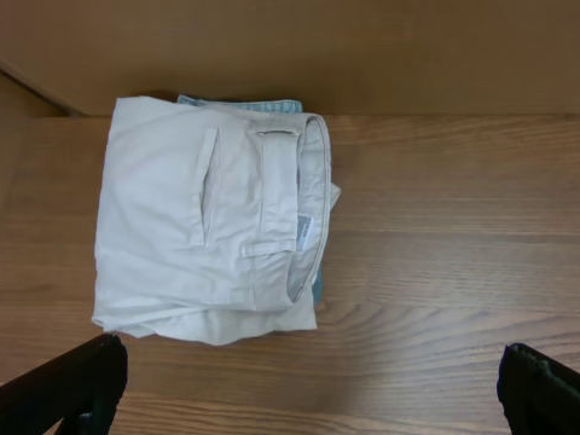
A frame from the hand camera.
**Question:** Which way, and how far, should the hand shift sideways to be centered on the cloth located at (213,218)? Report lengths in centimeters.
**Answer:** Maybe 11.0 centimeters to the left.

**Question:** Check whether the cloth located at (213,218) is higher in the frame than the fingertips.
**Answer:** Yes.

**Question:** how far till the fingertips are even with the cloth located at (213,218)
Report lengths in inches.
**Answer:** 12.1 inches more.

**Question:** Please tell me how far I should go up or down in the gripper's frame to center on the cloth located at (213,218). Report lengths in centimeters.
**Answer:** Go 11.2 centimeters down.

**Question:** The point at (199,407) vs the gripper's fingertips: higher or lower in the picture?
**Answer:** The point at (199,407) is lower in the picture.

